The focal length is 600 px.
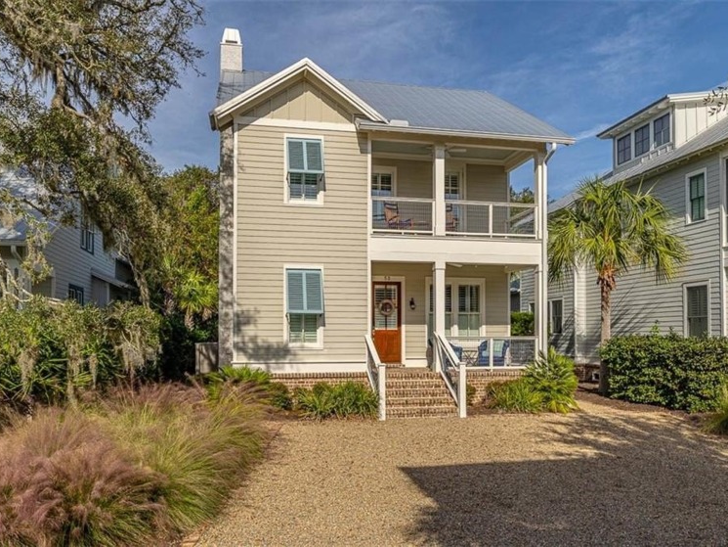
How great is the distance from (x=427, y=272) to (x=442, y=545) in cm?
1107

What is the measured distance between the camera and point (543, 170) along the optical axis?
15.0m

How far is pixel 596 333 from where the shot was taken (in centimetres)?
2076

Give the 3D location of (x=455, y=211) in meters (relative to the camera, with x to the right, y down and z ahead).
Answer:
(2.46, -1.65, 16.15)

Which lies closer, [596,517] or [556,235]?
[596,517]

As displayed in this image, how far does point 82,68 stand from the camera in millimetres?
9150

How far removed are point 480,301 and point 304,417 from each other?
681 centimetres

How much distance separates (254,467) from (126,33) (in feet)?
24.1

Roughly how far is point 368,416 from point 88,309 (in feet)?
19.2

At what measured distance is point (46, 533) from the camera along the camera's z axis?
15.4 feet

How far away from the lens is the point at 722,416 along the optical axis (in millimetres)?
10766

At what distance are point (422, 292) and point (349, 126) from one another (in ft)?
15.8

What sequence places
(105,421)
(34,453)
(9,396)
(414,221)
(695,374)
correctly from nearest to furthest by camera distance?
(34,453) → (105,421) → (9,396) → (695,374) → (414,221)

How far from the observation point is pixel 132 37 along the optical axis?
32.3ft

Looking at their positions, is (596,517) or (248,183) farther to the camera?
(248,183)

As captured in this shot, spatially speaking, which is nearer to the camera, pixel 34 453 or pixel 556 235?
pixel 34 453

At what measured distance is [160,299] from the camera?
2372 centimetres

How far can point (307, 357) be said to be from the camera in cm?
1354

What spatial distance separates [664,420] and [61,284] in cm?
1590

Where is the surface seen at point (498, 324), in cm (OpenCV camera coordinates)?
(370, 139, 1655)

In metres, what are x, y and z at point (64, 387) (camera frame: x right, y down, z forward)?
(-5.59, 2.14, 11.06)

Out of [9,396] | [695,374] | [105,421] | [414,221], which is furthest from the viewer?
[414,221]

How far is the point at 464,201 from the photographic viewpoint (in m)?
15.2
